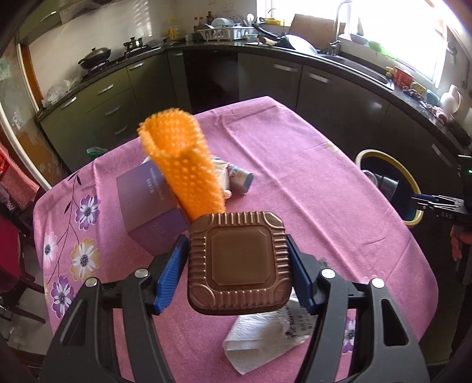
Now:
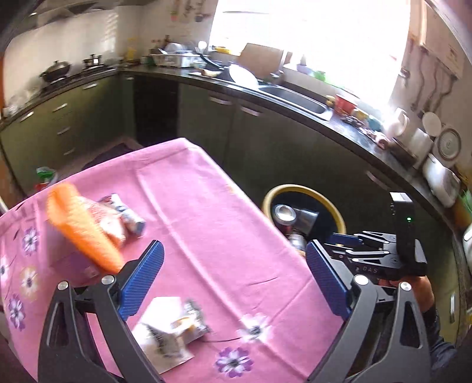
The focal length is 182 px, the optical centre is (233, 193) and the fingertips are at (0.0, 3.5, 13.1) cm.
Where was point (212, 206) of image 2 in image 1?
[317, 163]
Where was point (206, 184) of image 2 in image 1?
[305, 141]
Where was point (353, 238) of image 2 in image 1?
[432, 197]
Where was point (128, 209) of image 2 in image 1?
[229, 161]
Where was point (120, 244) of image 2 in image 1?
[224, 200]
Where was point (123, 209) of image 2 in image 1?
[222, 162]
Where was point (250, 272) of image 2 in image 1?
[364, 231]
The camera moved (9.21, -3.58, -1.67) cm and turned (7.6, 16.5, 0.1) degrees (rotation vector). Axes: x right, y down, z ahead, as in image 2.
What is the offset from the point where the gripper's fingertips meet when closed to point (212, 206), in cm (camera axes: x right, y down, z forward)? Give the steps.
Match in image 1: (317, 163)
Lens distortion: too large to triangulate
Estimated depth ≈ 32.3 cm
Right of the camera = (x - centre x) × depth / focal length = (212 - 233) × 32.3 / 182 = -3.7 cm
Down from the camera = (y - centre y) × depth / focal length = (206 - 193) × 32.3 / 182 = 2.3 cm
Offset = (right, down, depth) - fingertips = (-3.7, 2.3, 32.3) - (0.0, 3.5, 13.1) = (-3.7, -1.2, 19.2) cm
Is that point where the fingertips would close? no
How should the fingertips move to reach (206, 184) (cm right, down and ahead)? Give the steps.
Match in image 1: (305, 141)
Lens distortion: too large to triangulate
Estimated depth ≈ 35.9 cm
Right of the camera = (x - centre x) × depth / focal length = (206 - 233) × 35.9 / 182 = -5.3 cm
Down from the camera = (y - centre y) × depth / focal length = (184 - 193) × 35.9 / 182 = -1.8 cm
Offset = (right, down, depth) - fingertips = (-5.3, -1.8, 35.9) - (0.0, 3.5, 13.1) = (-5.3, -5.3, 22.8) cm
Is that point where the fingertips would close? no
